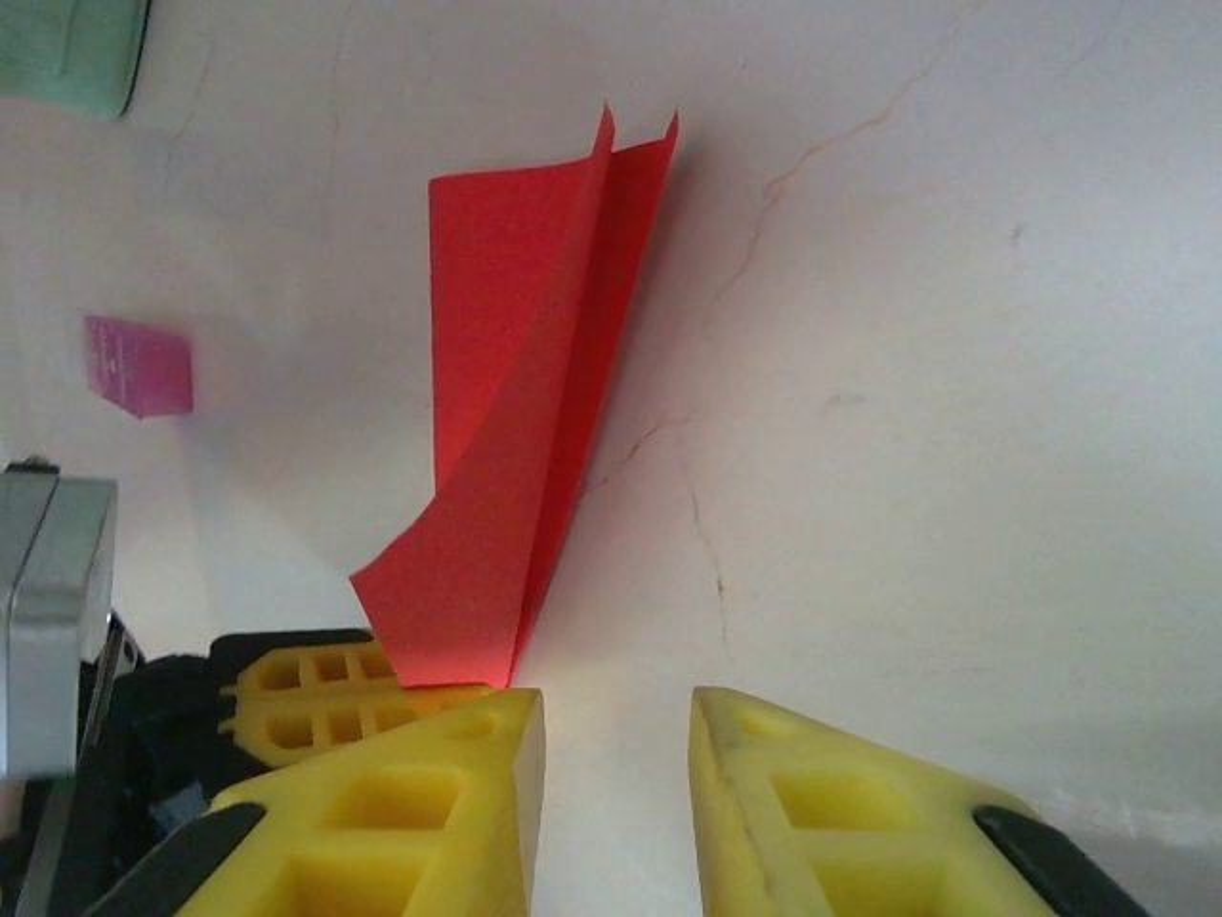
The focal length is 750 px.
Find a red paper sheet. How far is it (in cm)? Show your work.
Position in the image: (537, 247)
Edge pixels: (411, 684), (552, 166)
Size in the image = sqrt((552 - 411)^2 + (684 - 166)^2) = 537 px
Actual size: about 12.4 cm
Depth = focal length * actual size / size in the image = 750 * 12.4 / 537 = 17.3 cm
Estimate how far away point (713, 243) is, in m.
0.144
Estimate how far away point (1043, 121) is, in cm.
10.4
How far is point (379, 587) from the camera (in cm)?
16.1
